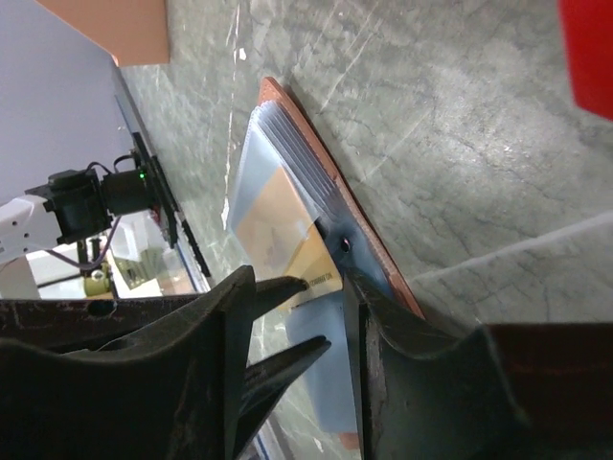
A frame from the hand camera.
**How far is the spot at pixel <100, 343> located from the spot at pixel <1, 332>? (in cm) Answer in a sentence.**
The straight-line distance between the spot at pixel <100, 343> and the spot at pixel <1, 332> is 2.9 centimetres.

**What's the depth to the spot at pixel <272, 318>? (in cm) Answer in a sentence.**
The spot at pixel <272, 318> appears at a camera distance of 26.3 centimetres.

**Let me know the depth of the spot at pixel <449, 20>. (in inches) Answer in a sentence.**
Looking through the camera, the spot at pixel <449, 20> is about 3.6 inches away.

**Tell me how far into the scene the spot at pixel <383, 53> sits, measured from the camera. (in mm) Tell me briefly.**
The depth of the spot at pixel <383, 53> is 113 millimetres.

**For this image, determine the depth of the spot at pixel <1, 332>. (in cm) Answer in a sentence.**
The z-distance from the camera to the spot at pixel <1, 332> is 12.2 centimetres.

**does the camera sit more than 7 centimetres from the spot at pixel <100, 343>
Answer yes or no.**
Yes.

